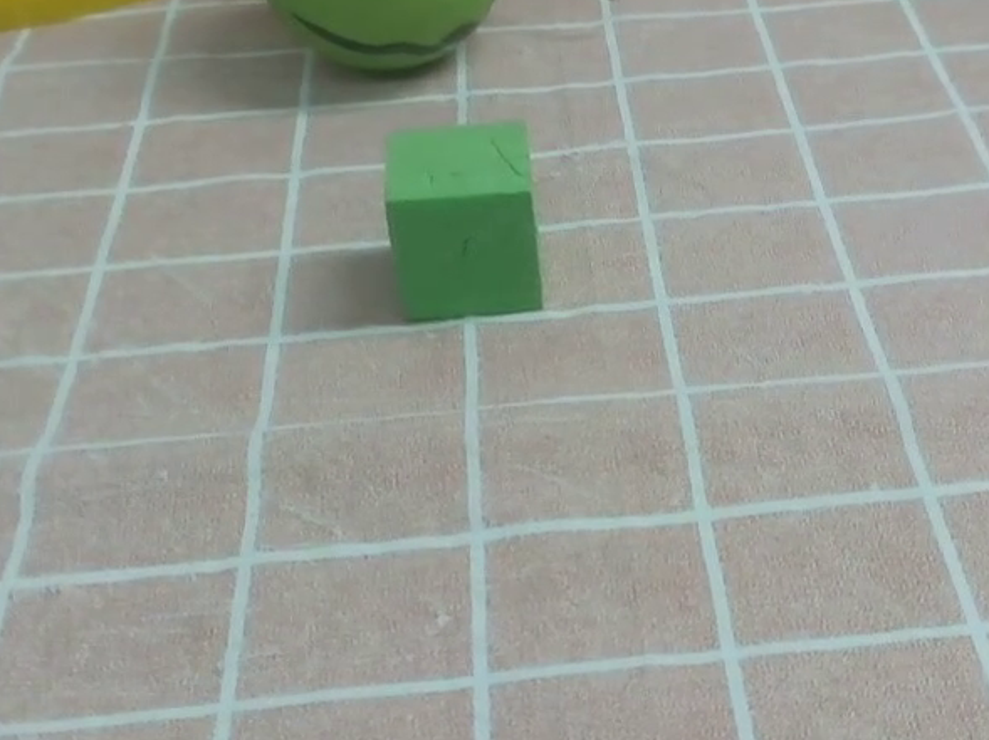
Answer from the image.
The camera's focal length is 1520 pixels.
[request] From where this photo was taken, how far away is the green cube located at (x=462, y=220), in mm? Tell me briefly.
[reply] The green cube located at (x=462, y=220) is at a depth of 360 mm.
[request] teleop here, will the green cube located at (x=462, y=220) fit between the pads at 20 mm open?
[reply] no
